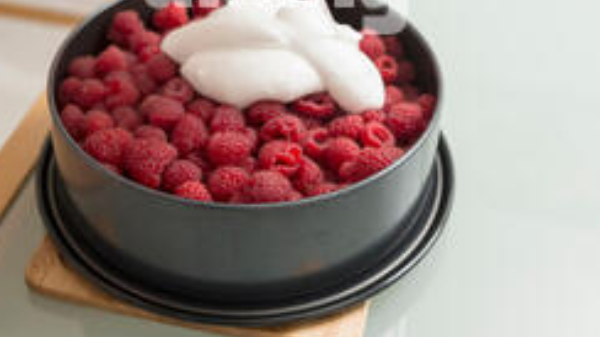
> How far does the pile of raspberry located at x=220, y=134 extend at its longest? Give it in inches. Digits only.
8.8
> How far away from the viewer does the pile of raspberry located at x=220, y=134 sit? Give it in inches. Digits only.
36.6
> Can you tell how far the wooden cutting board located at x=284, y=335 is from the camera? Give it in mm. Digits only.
887
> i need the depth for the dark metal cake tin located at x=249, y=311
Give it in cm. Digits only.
88.9
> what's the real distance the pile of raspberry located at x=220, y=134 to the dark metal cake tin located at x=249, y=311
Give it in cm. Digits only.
10.9
